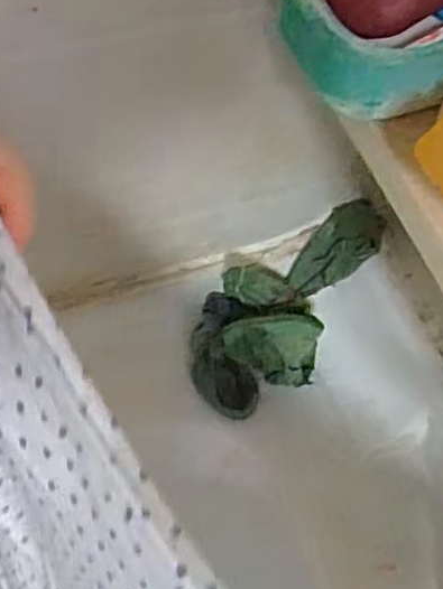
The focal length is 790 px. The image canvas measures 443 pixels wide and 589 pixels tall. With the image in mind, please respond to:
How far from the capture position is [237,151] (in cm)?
46.7

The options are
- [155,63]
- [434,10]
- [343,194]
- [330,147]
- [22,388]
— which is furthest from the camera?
[343,194]

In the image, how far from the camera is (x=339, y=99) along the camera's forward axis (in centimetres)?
31.2

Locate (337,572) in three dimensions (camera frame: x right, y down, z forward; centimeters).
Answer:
(7.0, 17.2, 49.7)

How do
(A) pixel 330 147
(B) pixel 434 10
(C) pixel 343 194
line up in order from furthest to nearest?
(C) pixel 343 194 → (A) pixel 330 147 → (B) pixel 434 10

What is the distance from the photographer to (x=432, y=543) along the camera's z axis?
49.7 centimetres

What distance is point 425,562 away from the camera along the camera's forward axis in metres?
0.493

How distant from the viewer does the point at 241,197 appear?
509 mm

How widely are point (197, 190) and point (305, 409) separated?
16.2 cm

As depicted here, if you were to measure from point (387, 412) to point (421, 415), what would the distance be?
2.1cm

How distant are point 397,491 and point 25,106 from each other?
12.86 inches

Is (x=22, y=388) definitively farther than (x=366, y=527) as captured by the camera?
No

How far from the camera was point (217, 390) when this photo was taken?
1.733 feet

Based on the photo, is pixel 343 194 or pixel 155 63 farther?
pixel 343 194

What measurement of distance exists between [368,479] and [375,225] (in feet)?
0.540

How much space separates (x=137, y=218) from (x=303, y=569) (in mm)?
242

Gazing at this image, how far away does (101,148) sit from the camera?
0.418 meters

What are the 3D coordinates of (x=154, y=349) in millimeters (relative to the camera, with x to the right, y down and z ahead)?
(-46, 38, 531)

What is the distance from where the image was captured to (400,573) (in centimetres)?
49.3

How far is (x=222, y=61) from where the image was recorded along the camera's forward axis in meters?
0.402

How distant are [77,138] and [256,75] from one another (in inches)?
3.90

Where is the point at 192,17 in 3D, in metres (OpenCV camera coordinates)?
(-0.014, -0.131, 0.375)

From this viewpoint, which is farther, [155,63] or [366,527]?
[366,527]
